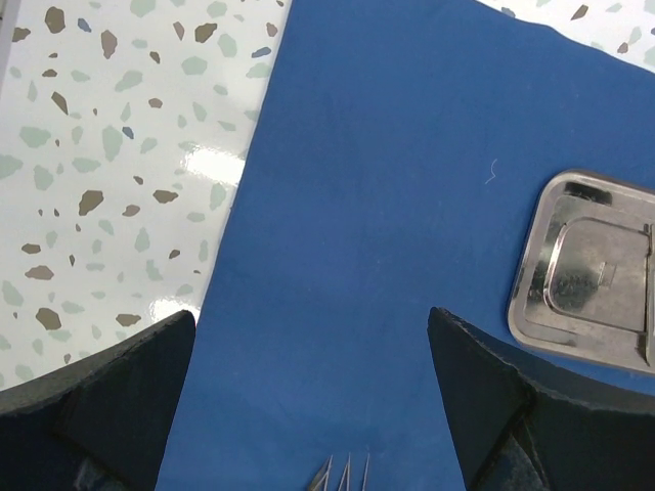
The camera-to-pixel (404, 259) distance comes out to 0.34 metres.
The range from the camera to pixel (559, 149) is 0.35 metres.
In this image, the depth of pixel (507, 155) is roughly 0.34 metres.
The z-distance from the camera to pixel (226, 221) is 0.33 metres.
